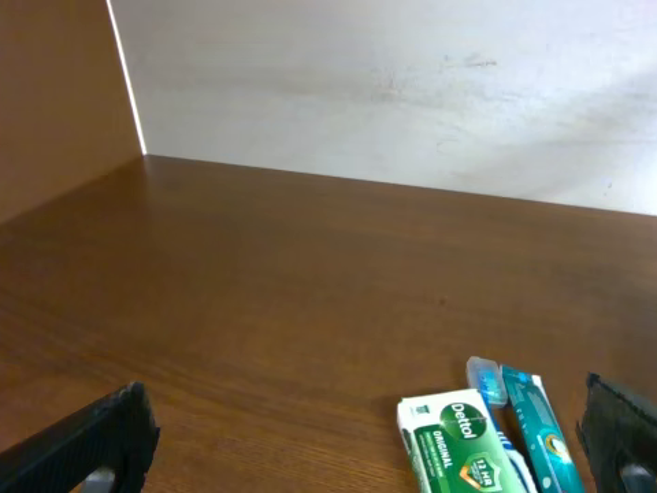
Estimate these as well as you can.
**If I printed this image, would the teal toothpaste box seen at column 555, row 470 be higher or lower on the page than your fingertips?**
Lower.

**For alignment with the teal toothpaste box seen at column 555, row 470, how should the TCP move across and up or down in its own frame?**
Right: 10.2 cm / down: 14.8 cm.

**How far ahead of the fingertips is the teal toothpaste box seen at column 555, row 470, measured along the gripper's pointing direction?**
9.6 cm.

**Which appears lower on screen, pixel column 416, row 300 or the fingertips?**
The fingertips.

